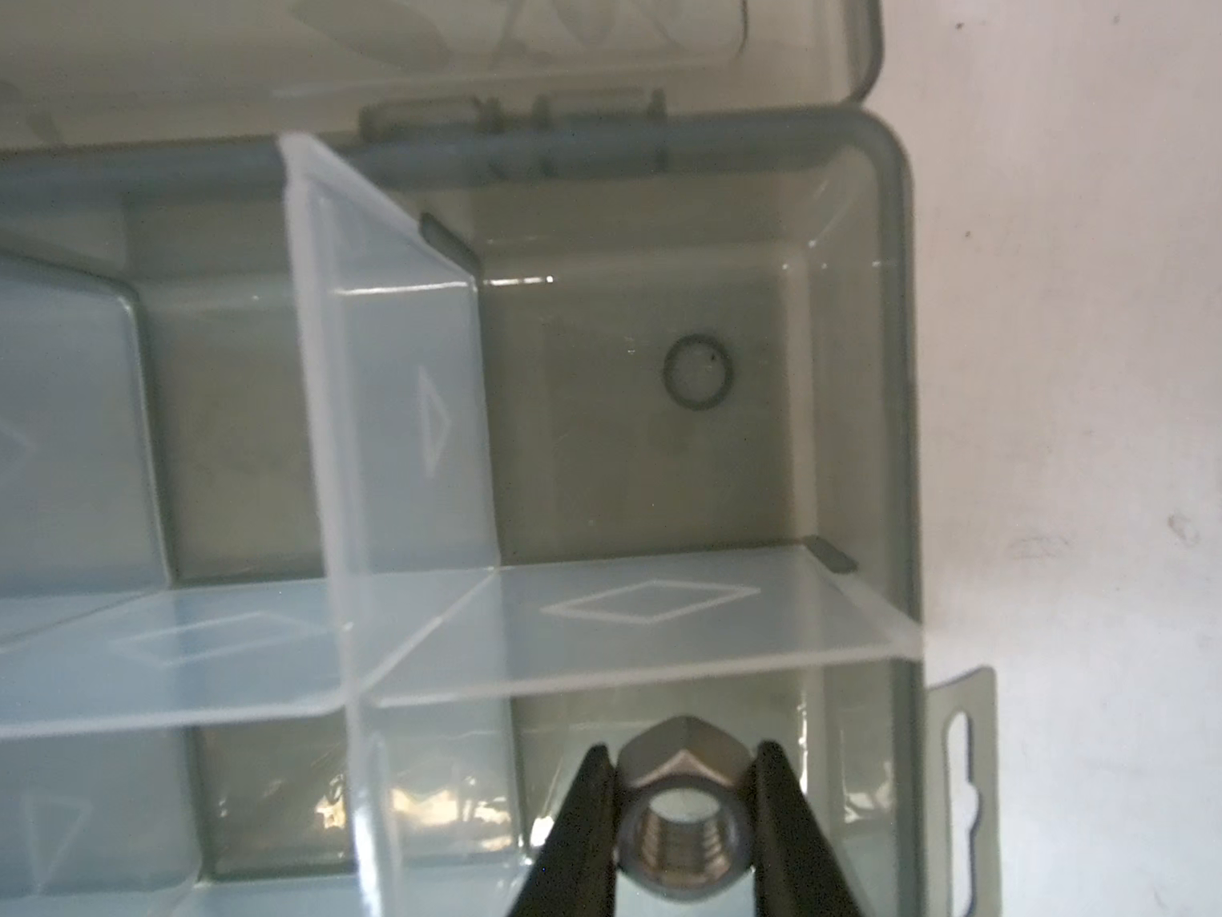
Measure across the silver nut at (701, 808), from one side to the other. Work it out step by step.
Actual size ≈ 2.0 cm
Edge pixels: (621, 808), (747, 808)
Size in the image = 747 − 621 = 126 px
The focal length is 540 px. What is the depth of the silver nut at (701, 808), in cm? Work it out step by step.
Distance from the camera = focal length × actual size / size in the image = 540 × 2.0 / 126 = 8.6 cm
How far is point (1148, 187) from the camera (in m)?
0.12
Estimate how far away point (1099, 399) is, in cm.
12.4
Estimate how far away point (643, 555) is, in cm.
12.0
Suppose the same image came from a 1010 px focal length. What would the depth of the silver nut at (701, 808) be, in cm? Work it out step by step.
Distance from the camera = focal length × actual size / size in the image = 1010 × 2.0 / 126 = 16.0 cm
